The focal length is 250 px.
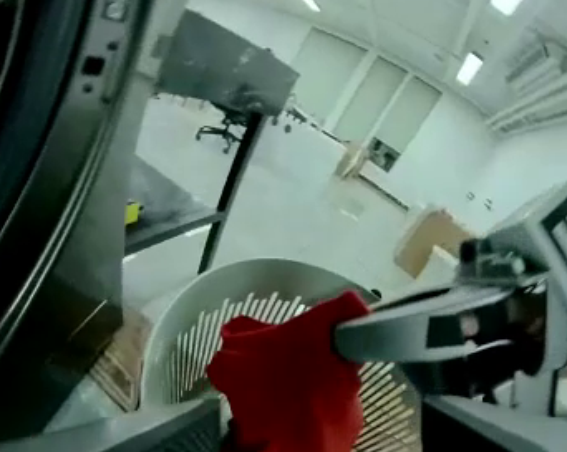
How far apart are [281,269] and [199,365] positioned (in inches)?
7.68

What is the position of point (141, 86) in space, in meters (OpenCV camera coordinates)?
(-0.148, -0.147, 0.243)

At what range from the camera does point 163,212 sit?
0.752 meters

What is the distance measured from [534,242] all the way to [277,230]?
169.5cm

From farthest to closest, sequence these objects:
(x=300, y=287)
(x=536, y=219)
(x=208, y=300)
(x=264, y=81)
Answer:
(x=264, y=81) → (x=300, y=287) → (x=208, y=300) → (x=536, y=219)

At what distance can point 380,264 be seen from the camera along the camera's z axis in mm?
2024

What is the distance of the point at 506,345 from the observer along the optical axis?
9.7 centimetres

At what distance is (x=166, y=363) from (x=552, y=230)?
1.075ft

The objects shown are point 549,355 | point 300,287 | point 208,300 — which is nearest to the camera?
point 549,355

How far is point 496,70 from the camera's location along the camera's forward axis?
2.593m

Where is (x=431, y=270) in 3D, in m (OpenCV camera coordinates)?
(1.159, 0.319, 1.723)

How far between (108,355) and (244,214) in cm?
142.6

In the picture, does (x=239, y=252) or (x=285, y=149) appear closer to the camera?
(x=239, y=252)

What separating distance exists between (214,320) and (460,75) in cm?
469.9

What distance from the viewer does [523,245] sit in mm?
104

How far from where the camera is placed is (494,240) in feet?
0.450

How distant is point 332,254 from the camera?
71.44 inches

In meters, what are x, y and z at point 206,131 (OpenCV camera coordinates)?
(-0.839, -1.030, 2.743)

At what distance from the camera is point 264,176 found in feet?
8.622

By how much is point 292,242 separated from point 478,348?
5.342ft

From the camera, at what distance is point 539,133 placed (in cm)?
233.8

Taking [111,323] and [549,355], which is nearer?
[549,355]

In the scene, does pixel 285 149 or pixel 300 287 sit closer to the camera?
pixel 300 287
